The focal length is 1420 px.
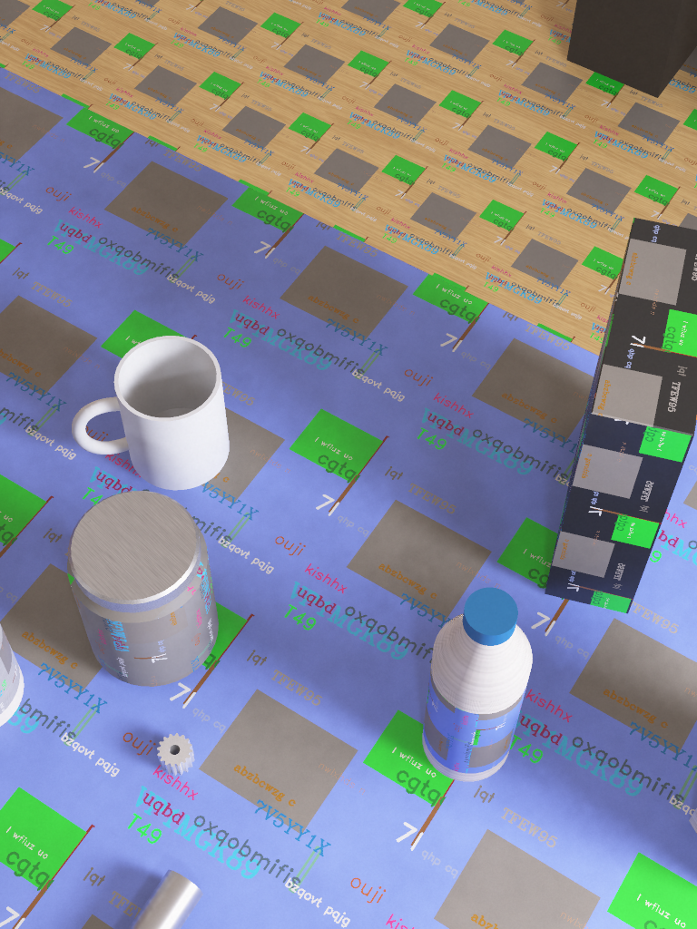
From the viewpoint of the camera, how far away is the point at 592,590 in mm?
981

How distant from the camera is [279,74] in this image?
2419 mm

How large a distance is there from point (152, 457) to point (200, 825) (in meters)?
0.264

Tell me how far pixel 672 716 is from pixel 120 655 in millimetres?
371

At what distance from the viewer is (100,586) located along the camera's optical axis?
34.22 inches

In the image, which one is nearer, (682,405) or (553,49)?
(682,405)

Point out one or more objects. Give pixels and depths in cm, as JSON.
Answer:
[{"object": "bottle", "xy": [476, 688], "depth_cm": 81.5}, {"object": "gear", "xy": [175, 754], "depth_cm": 93.7}]

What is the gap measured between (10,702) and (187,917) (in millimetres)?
188

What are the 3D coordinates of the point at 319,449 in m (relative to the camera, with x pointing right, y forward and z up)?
(-0.022, 1.070, 0.011)

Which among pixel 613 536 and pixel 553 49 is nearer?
pixel 613 536

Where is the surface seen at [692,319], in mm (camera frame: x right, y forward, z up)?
(207, 855, 87)

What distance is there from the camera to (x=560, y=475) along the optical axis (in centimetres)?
105.9

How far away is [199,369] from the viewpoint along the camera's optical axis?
3.400 feet

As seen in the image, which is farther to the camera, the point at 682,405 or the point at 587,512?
the point at 587,512

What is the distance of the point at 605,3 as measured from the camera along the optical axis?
90.69 inches

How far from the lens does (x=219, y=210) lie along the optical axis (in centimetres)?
120.3

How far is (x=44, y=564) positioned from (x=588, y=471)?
400 mm

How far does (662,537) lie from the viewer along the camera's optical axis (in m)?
1.030
